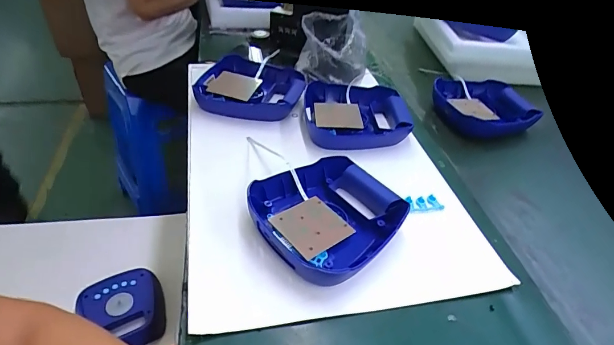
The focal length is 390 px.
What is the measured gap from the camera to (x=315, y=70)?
0.761 metres

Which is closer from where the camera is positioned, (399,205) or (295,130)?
(399,205)

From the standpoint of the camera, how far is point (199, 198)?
801 mm

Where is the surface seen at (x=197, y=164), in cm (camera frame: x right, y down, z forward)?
(-21.0, -1.5, 75.4)

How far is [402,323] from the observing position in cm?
41.6

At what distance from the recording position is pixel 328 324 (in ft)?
1.336

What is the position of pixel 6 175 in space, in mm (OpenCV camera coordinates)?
(-980, 10, 1279)

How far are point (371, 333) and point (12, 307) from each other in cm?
32.3

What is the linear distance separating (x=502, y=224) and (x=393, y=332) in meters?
0.251

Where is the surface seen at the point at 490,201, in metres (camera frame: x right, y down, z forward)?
(0.278, 0.045, 0.595)

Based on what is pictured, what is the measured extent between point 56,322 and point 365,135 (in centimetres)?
48.1

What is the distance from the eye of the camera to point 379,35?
1.001m

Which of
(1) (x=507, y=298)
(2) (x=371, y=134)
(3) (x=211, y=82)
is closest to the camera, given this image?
(1) (x=507, y=298)

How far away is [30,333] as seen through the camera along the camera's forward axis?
317 millimetres

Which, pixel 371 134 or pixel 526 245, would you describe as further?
pixel 371 134

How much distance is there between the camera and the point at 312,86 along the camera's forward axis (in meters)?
0.725

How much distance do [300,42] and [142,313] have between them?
0.661 m

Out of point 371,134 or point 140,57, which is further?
point 140,57

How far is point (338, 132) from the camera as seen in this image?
0.656 metres

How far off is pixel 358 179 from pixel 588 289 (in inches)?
12.47

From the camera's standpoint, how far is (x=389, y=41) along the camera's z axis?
3.379ft

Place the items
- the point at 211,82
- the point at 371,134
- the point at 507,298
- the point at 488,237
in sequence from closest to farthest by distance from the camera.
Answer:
the point at 507,298 < the point at 488,237 < the point at 371,134 < the point at 211,82

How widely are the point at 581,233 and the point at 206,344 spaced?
0.548 m
